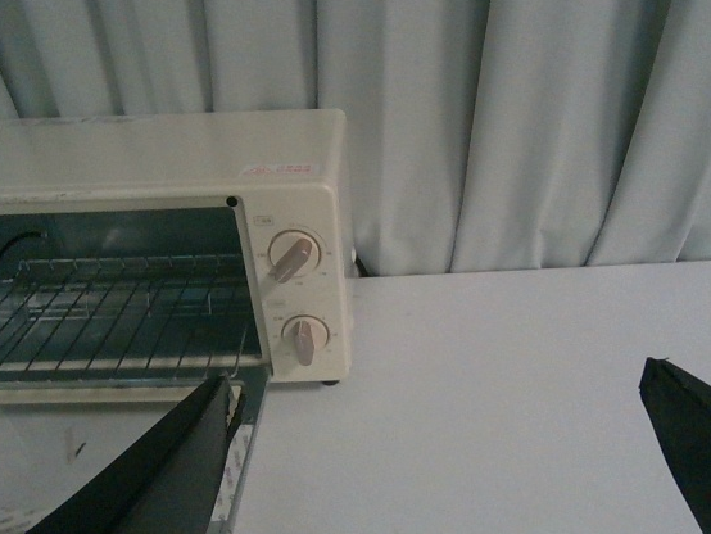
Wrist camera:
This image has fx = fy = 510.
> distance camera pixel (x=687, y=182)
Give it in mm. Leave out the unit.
534
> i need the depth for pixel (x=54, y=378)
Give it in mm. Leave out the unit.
437
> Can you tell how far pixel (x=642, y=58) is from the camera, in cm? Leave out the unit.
47.7
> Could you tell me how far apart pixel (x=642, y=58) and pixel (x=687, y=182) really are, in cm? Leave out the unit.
14.9
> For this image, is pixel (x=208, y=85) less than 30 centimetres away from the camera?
Nope.
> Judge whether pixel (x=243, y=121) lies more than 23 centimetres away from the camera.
Yep.
